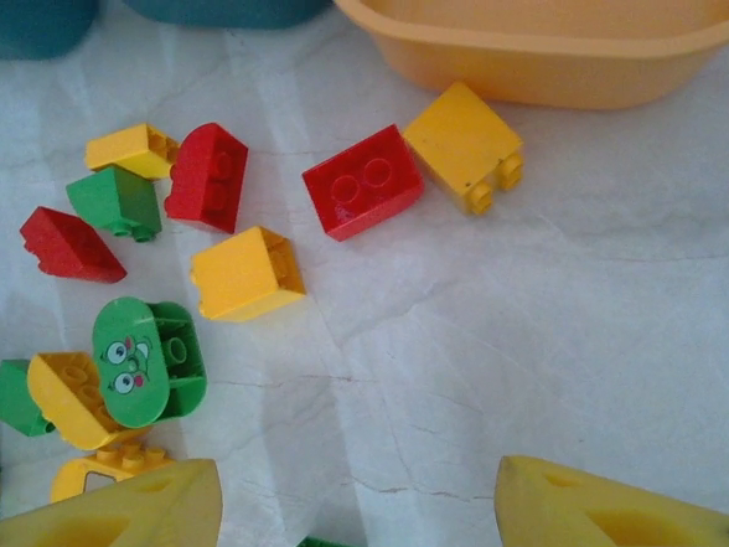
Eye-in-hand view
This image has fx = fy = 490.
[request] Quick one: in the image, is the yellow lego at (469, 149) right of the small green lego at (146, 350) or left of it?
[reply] Right.
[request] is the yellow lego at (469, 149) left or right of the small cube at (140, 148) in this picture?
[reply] Right.
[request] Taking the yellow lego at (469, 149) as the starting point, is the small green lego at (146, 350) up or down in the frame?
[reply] Down.
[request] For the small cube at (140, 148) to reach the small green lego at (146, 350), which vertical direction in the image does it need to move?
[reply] Down.
